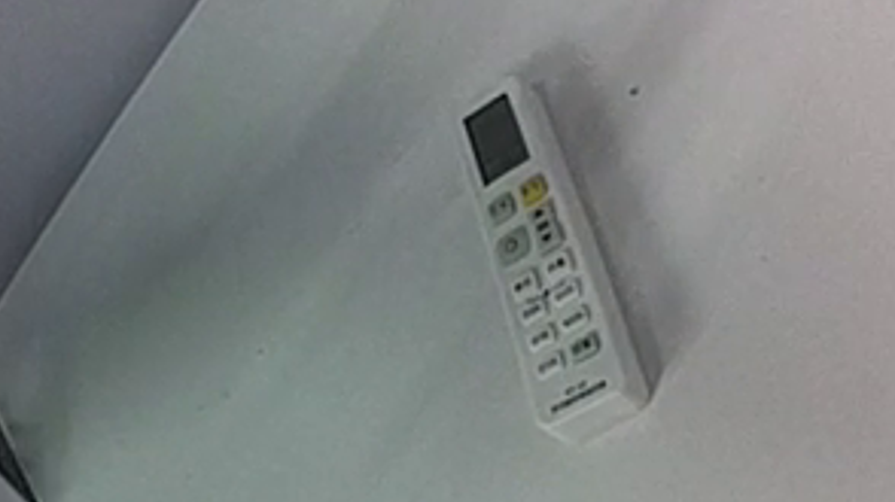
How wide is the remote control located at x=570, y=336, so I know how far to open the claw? 0.037 m.
